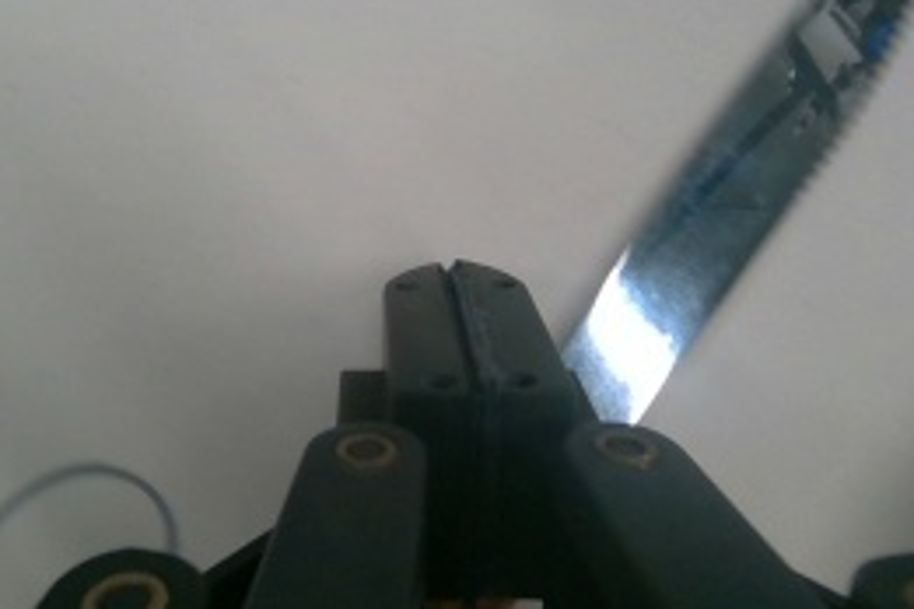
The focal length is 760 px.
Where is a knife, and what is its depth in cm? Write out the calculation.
Position in the image: (768, 141)
Edges: (718, 113), (806, 176)
Apparent size = √((806 - 718)² + (176 - 113)²) = 108 px
Physical size ≈ 1.6 cm
Depth = focal length · physical size / apparent size = 760 · 1.6 / 108 = 11.3 cm
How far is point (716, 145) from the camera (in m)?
0.12
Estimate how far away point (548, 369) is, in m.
0.08
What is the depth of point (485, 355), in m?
0.08
